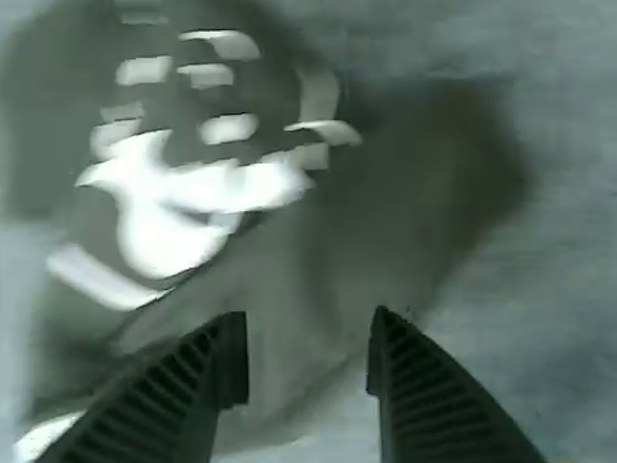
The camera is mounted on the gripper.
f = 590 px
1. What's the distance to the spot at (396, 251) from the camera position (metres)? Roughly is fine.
About 0.25 m.
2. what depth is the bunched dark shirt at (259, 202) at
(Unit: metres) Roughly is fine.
About 0.26 m.
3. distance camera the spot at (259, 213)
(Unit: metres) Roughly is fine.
About 0.26 m.
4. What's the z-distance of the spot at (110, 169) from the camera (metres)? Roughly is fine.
About 0.27 m.
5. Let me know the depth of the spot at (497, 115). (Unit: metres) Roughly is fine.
About 0.24 m.
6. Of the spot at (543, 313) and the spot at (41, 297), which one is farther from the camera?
The spot at (41, 297).
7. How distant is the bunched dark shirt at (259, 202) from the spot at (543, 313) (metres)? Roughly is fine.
About 0.12 m.
